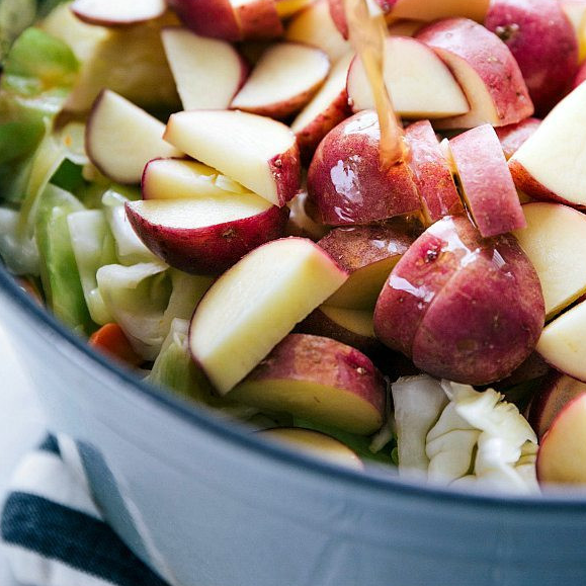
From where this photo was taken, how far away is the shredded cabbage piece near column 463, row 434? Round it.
50 centimeters

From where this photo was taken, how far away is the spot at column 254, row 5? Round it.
56 centimeters

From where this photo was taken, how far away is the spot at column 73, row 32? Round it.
60 centimeters

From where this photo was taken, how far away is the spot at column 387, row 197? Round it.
51 centimeters

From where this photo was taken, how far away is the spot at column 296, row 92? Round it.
55 centimeters

